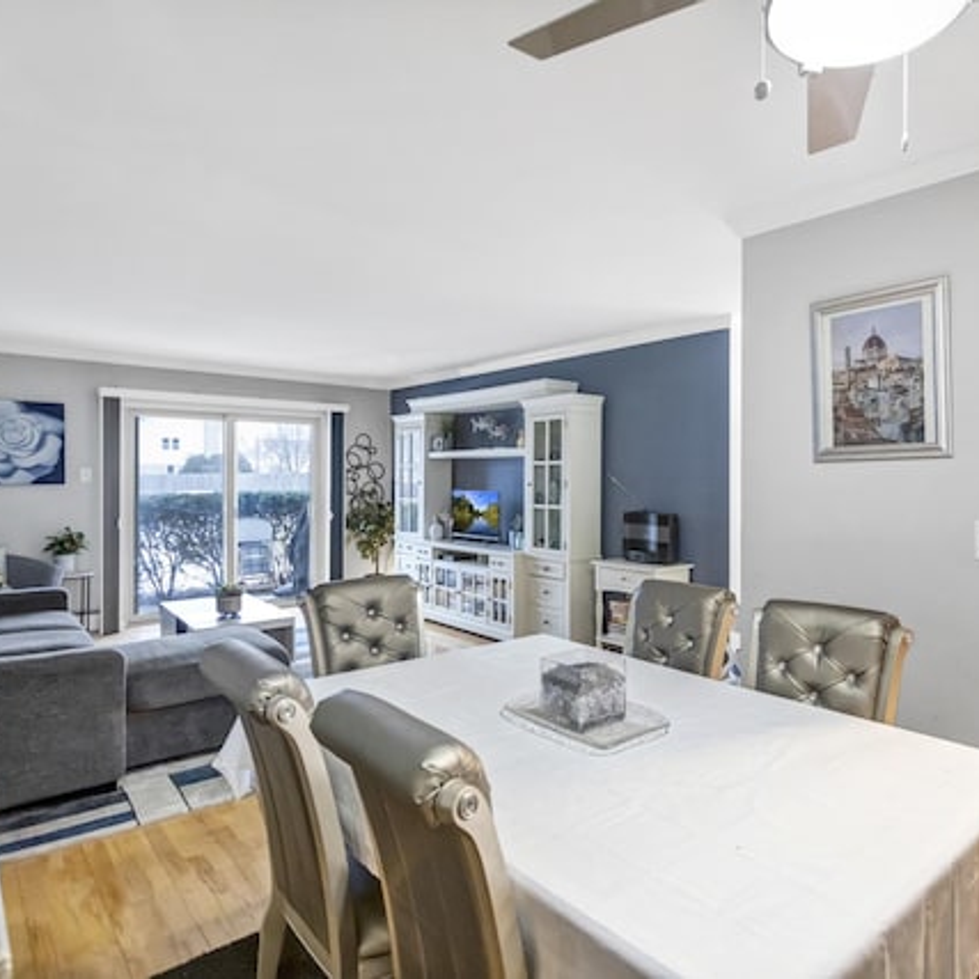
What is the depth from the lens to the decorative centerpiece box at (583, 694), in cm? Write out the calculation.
Edge pixels: (539, 694), (626, 694)
Physical size across the line of sight ~ 20.7 cm
Apparent size = 626 - 539 = 87 px
Focal length ~ 730 px
Depth = focal length * physical size / apparent size = 730 * 20.7 / 87 = 173.7 cm
